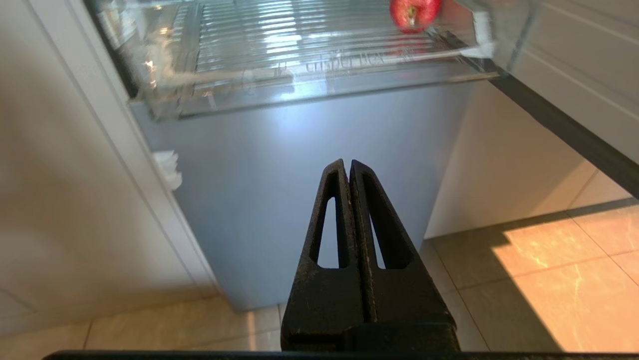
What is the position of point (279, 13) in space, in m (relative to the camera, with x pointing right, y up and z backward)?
(-0.066, 0.284, -0.551)

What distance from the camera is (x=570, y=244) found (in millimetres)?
1135

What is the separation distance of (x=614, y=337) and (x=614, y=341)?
0.011 metres

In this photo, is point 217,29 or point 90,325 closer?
point 217,29

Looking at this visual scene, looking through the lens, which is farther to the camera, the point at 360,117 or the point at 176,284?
the point at 176,284

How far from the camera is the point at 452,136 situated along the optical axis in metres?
0.675

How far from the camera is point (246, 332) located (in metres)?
0.987

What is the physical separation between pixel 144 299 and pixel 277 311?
41.2cm

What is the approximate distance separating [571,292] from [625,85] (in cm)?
99.6

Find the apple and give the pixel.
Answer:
(414, 13)

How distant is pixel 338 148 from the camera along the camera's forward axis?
0.631 m

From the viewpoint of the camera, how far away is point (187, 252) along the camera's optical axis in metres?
0.876

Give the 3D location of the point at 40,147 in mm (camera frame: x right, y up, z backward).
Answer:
(-509, 57, -587)

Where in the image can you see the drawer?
(299, 75)

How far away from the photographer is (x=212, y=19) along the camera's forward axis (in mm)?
544

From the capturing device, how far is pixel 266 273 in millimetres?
885

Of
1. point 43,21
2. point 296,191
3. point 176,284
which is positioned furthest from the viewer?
point 176,284

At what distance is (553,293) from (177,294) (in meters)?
1.204

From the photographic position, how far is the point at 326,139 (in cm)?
61.1
